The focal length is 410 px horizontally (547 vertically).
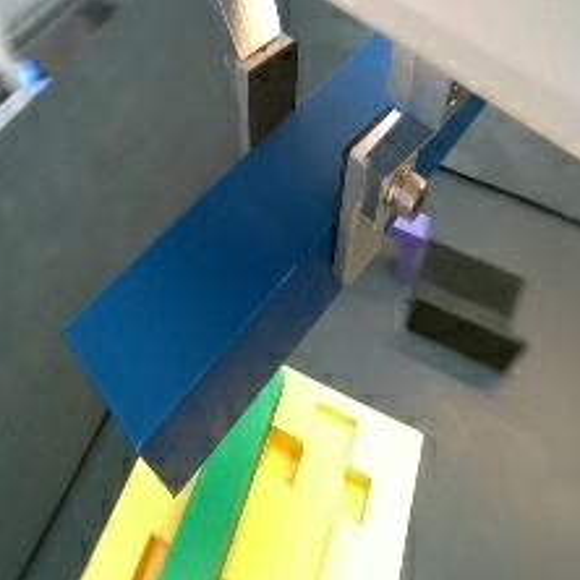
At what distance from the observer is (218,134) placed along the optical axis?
0.570 m

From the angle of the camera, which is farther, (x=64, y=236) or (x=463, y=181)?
(x=463, y=181)

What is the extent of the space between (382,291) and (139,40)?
14.71 inches

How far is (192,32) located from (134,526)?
1.519 feet

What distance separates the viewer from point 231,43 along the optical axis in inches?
5.39

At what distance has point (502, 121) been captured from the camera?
58.2cm

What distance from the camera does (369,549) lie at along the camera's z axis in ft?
1.078

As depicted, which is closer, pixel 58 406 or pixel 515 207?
pixel 58 406

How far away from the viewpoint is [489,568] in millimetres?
376

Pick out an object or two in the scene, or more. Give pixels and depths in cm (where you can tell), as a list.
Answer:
- board (351, 518): 35.4 cm
- fixture (466, 309)
- green bar (218, 544): 30.0 cm

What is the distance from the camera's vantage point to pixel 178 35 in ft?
1.745

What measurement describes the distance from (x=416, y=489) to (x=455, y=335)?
0.139 m

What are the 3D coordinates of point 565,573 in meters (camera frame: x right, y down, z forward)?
(0.253, 0.196, 0.377)

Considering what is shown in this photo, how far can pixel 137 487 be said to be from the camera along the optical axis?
340 millimetres

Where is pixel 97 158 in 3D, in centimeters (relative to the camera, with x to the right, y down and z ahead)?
(-20.7, -10.7, 43.5)

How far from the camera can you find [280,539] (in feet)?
1.087

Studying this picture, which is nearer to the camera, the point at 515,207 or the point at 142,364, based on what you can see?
the point at 142,364

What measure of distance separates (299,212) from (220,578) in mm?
264
